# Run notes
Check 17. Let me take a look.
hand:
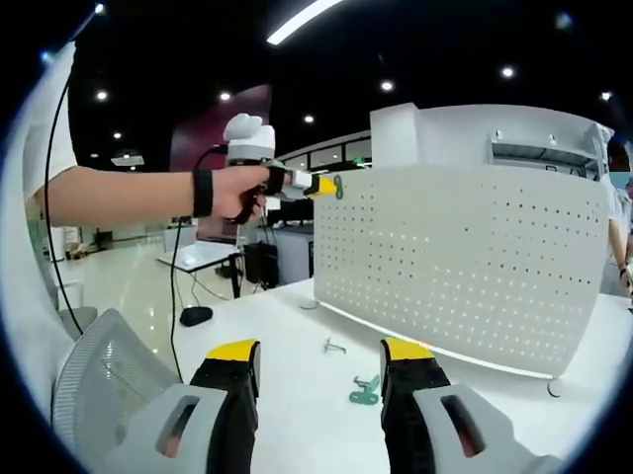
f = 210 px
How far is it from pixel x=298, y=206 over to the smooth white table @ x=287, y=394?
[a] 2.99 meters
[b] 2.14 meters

a

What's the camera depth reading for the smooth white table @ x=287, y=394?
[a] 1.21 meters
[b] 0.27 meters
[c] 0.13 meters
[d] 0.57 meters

b

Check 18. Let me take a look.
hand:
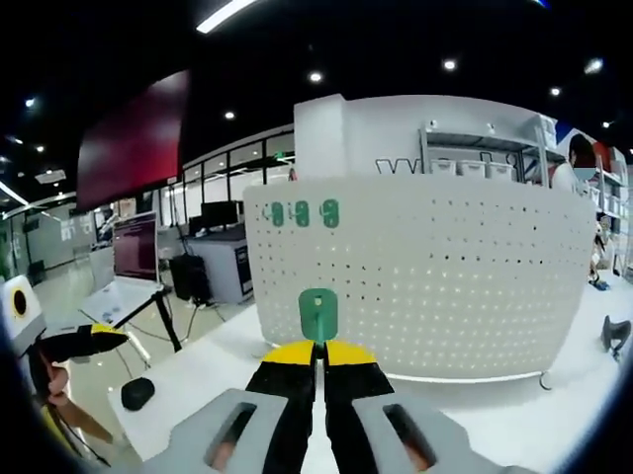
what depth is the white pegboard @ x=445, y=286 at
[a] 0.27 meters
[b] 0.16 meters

a

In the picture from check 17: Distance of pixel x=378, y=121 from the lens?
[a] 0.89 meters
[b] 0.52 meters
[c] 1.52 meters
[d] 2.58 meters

d

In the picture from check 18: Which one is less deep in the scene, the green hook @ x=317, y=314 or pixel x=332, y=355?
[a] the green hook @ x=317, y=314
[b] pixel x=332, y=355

b

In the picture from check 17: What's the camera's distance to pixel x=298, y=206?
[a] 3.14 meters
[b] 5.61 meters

a

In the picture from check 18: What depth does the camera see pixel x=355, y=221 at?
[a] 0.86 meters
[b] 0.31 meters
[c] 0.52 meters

b

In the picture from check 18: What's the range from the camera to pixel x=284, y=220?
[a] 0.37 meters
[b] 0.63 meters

a

